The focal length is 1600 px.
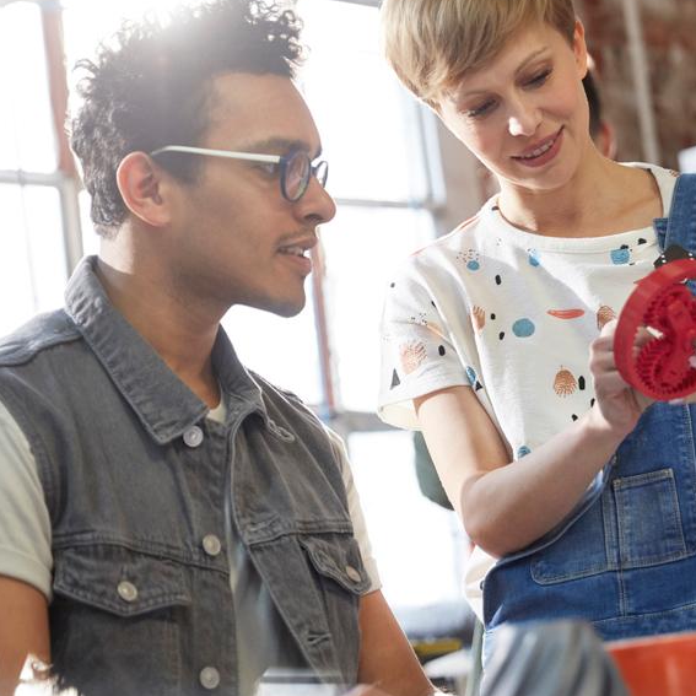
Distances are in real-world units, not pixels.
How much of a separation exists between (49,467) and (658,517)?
539 mm

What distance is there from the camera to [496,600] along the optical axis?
4.86 ft

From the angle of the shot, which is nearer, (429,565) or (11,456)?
(11,456)

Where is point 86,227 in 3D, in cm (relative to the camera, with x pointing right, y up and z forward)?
(-49, 23, 304)

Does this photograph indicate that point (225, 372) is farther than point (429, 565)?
No

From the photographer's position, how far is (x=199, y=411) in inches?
58.2

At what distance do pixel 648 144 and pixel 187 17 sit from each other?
7.90 feet

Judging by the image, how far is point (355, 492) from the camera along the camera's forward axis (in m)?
1.68

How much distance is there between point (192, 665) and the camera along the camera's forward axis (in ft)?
4.43

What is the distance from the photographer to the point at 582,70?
161 cm

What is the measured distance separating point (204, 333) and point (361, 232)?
6.86 feet

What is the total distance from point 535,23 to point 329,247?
2069 millimetres

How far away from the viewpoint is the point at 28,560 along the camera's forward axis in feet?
4.17

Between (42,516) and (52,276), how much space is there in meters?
1.71

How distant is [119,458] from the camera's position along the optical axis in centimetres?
140

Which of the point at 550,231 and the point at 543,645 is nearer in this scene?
the point at 543,645

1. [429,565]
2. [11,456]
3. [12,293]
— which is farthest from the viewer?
[429,565]

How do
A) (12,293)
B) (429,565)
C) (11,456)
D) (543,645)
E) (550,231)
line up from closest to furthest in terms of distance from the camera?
1. (543,645)
2. (11,456)
3. (550,231)
4. (12,293)
5. (429,565)

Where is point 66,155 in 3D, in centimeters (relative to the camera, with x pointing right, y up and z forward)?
(-53, 36, 302)

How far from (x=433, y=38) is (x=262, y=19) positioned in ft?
0.81

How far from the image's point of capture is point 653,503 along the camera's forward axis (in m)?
1.45

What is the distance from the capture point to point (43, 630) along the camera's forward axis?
1269mm

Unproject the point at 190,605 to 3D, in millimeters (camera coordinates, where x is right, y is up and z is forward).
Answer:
(-134, -219, 1370)
